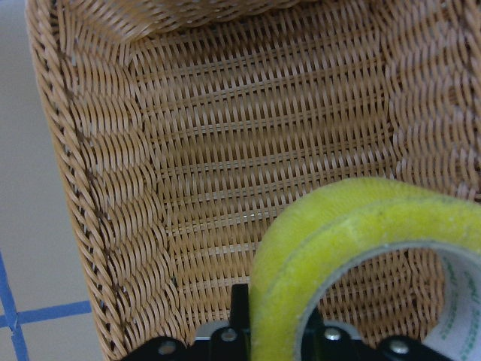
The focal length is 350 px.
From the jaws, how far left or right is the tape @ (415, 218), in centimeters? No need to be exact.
5 cm to the right
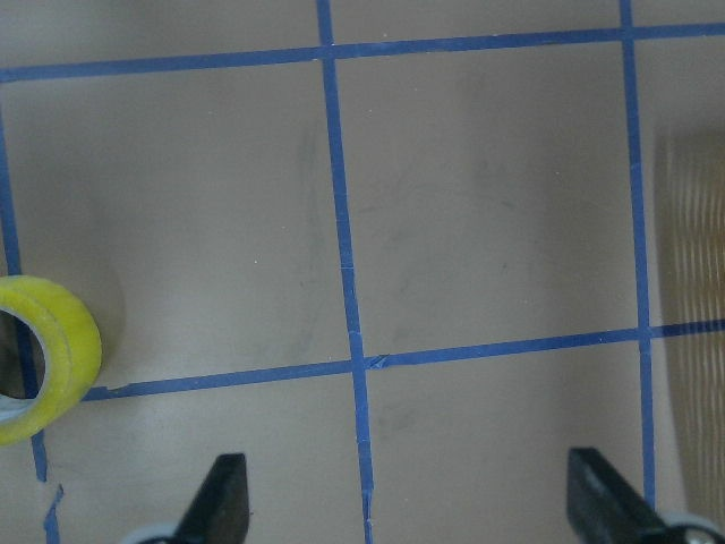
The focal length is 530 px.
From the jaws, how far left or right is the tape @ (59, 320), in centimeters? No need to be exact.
22 cm to the left
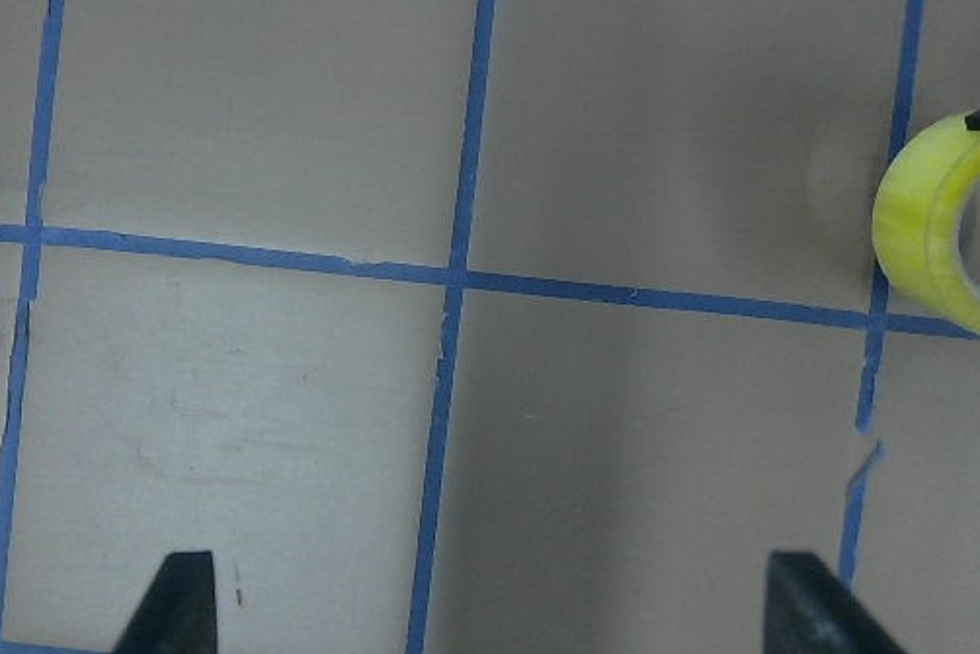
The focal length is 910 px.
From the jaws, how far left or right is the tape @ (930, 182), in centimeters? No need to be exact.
24 cm to the right
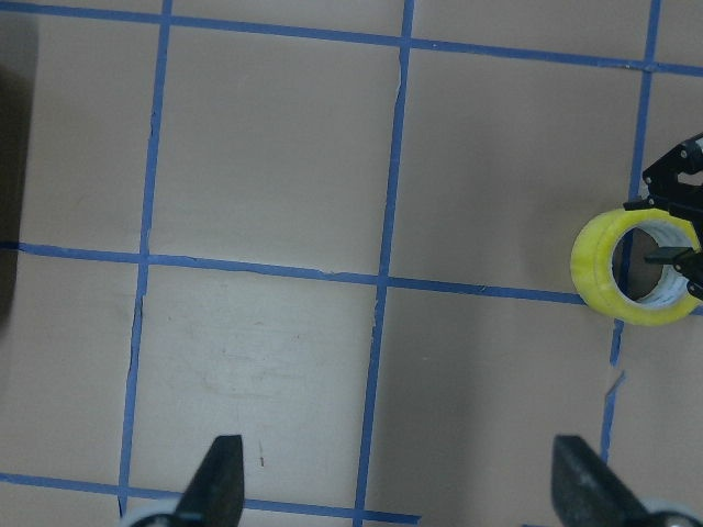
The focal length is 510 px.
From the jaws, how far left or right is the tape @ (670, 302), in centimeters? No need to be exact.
28 cm to the right
